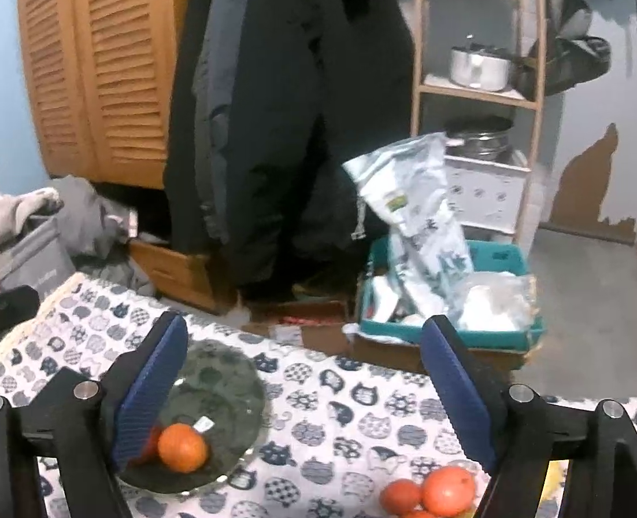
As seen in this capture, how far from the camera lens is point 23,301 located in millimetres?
138

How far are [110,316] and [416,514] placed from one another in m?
0.586

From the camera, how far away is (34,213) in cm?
68.6

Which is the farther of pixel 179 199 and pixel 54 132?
pixel 54 132

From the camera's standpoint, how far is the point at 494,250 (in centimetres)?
76.3

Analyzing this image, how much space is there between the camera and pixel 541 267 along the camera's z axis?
1.278m

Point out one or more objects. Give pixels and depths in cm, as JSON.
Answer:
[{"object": "tablecloth", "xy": [318, 437], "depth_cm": 40.2}]

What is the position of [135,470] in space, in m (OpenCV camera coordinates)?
(-0.224, 0.274, 0.350)

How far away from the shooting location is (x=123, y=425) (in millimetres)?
67

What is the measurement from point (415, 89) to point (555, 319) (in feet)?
3.018

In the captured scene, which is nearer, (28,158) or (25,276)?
(25,276)

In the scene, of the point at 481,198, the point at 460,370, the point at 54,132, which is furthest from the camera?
the point at 54,132

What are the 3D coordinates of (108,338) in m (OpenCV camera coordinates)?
(-0.368, 0.150, 0.544)

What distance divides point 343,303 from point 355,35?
0.652 m

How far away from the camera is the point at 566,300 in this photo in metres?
1.109

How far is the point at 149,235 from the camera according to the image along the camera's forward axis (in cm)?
109.4

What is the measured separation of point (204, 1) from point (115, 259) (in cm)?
80.2

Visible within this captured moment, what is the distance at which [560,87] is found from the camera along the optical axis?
0.649 m
